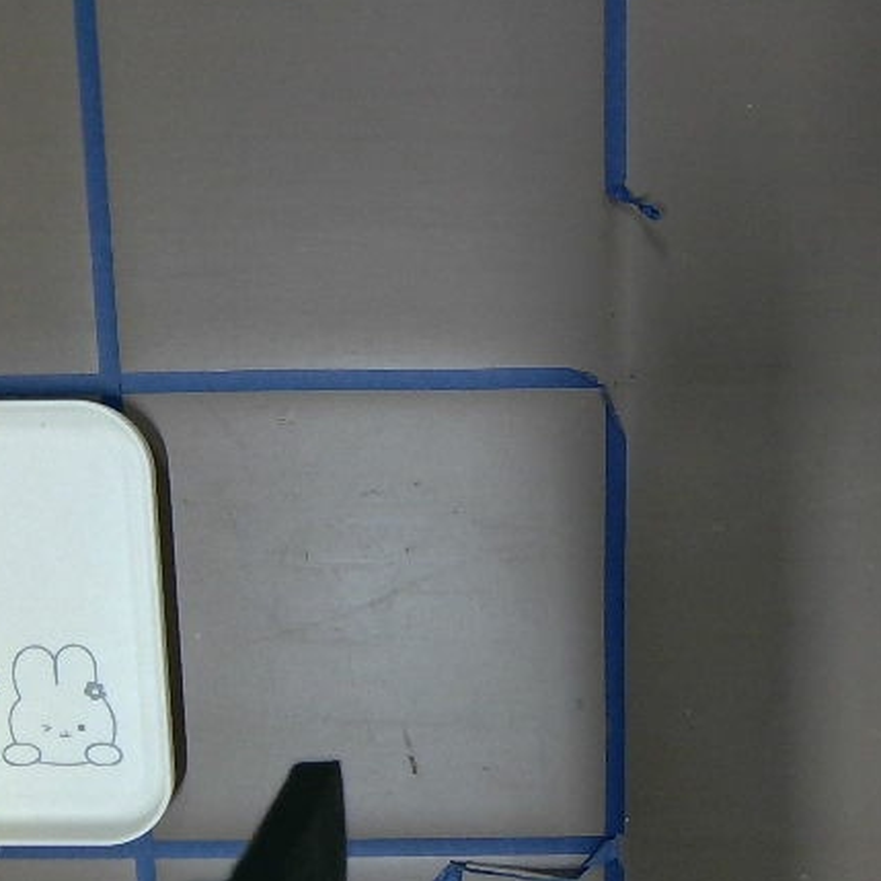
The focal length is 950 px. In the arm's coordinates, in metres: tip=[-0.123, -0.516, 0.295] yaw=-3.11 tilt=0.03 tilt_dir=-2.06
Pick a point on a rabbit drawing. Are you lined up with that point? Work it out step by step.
Rabbit drawing: pixel (62, 721)
Where the gripper would land: (592, 499)
Gap right in the image ≈ -0.269 m
Gap up in the image ≈ -0.107 m
Image right, in the arm's axes = (cos(yaw), sin(yaw)) = (cos(-3.11), sin(-3.11)) = (-1.000, -0.032)
Image up, in the arm's axes = (-sin(yaw), cos(yaw)) = (0.032, -1.000)
Move = gap right * image right + gap up * image up = -0.269 * (-1.000, -0.032) + (-0.107) * (0.032, -1.000) = (0.266, 0.116) m
Target = tip + move = (-0.123, -0.516) + (0.266, 0.116) = (0.143, -0.400) m
Distance to move = sqrt(0.266^2 + 0.116^2) = 0.290 m
Lined up (within 0.02 m)? 0.290 >= 0.02, so no
